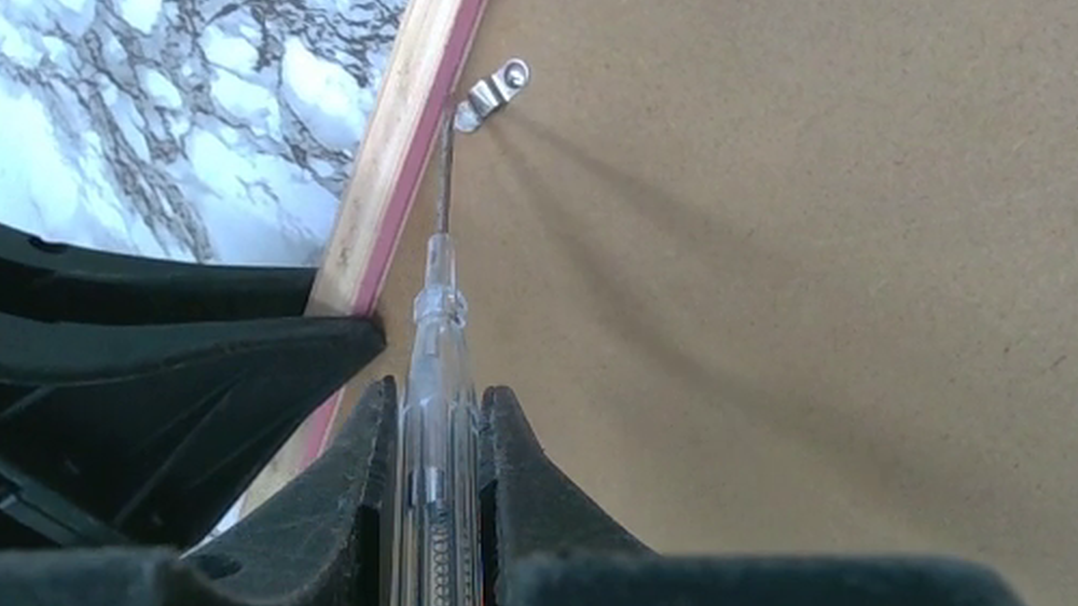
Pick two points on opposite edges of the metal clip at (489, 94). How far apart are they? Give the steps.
Real size: about 2.3 cm
Edge pixels: (457, 127), (523, 62)
Size in pixels = sqrt((523 - 457)^2 + (127 - 62)^2) = 93 px
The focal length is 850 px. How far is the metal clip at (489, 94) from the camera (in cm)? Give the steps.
Depth = focal length * real size / size in pixels = 850 * 2.3 / 93 = 21.0 cm
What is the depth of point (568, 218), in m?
0.199
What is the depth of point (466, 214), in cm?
21.5
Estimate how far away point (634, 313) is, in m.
0.194
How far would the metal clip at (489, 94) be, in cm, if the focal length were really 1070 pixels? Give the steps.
Depth = focal length * real size / size in pixels = 1070 * 2.3 / 93 = 26.5 cm
